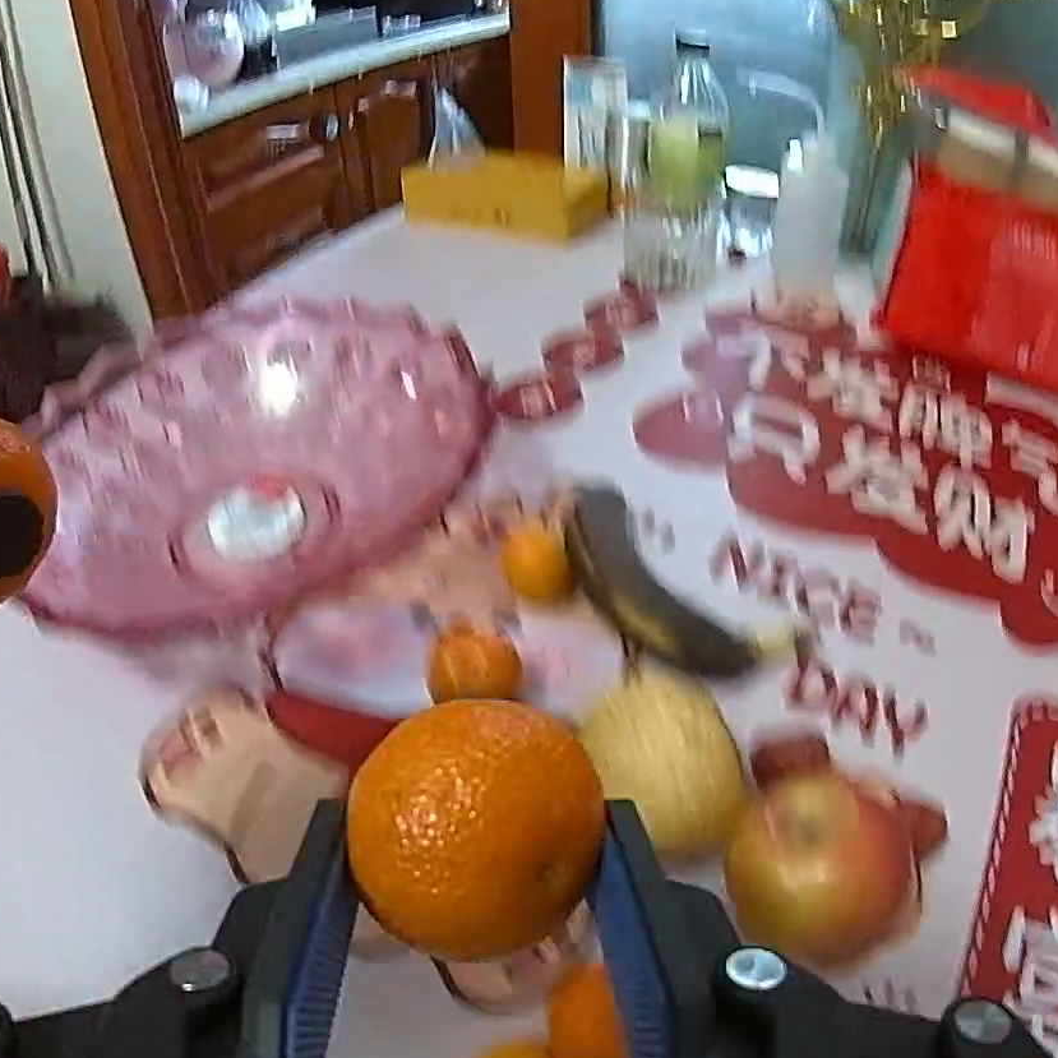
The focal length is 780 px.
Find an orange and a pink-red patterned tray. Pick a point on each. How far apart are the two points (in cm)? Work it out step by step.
Orange: at (474, 823), depth ~ 10.0 cm
Pink-red patterned tray: at (240, 461), depth ~ 45.2 cm
Gap across the image ~ 18.6 cm
Depth gap = 45.2 - 10.0 = 35.2 cm
Straight-line distance = sqrt(gap across the image**2 + depth gap**2) = sqrt(18.6**2 + 35.2**2) = 39.8 cm
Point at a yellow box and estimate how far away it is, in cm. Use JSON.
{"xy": [531, 195], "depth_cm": 62.5}
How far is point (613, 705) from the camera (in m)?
0.27
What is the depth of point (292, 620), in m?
0.38
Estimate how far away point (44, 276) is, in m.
1.28
